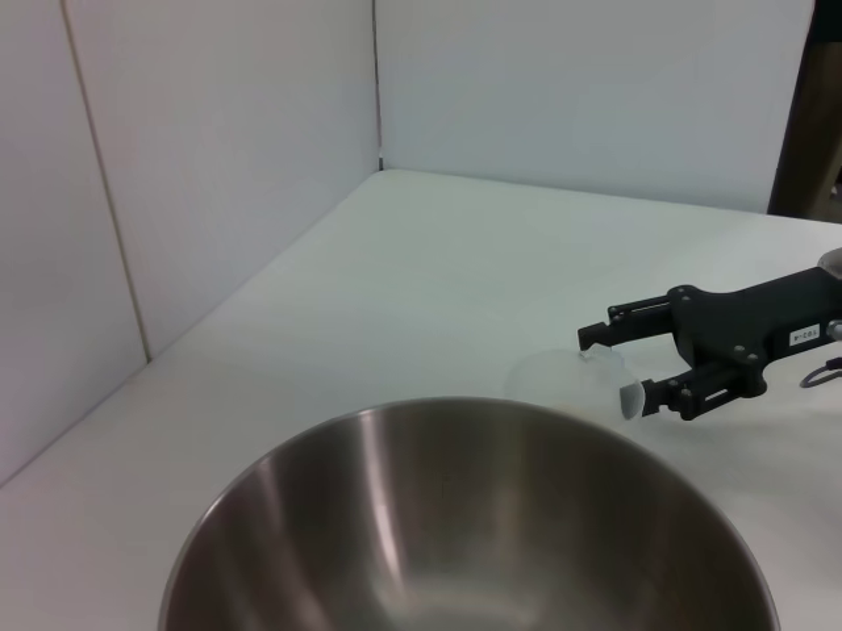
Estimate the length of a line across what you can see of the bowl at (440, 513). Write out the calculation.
Actual span ≈ 20.6 cm
Opposite edges: (205, 514), (721, 514)
Span in the image = 721 - 205 = 516 px
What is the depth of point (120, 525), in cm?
44.7
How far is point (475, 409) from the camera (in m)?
0.390
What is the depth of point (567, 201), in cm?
78.6
